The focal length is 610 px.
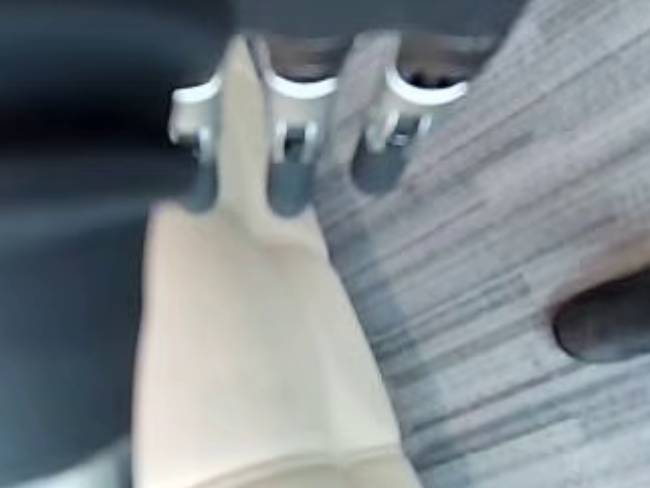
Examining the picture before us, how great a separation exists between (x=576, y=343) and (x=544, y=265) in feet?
0.258

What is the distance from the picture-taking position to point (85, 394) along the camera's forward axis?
0.055 m

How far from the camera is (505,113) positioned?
675 millimetres

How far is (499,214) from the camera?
0.660m

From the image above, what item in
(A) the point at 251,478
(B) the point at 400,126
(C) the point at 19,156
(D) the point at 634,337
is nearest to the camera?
(C) the point at 19,156

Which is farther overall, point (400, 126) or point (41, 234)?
point (400, 126)

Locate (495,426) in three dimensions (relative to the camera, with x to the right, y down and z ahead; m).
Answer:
(0.166, 0.182, 0.630)

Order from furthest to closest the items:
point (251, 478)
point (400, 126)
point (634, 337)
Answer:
1. point (634, 337)
2. point (251, 478)
3. point (400, 126)

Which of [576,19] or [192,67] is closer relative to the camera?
[192,67]

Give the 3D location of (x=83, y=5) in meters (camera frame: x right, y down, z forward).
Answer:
(-0.019, -0.019, 0.048)

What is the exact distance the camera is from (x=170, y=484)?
303mm

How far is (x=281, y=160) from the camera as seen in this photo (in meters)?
0.174

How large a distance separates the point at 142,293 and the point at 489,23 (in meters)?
0.066

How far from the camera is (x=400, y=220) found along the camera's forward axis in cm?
70.0

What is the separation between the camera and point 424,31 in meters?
0.097

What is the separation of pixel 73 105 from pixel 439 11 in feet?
0.192

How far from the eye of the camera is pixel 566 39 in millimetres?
664

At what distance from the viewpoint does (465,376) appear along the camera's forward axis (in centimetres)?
64.7

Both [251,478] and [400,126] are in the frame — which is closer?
[400,126]

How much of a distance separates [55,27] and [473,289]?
0.637 m

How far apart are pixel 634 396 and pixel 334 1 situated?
1.978 feet

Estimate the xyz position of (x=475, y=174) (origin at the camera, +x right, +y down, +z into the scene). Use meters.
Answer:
(0.145, -0.065, 0.677)

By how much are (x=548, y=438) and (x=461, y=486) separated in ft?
0.316
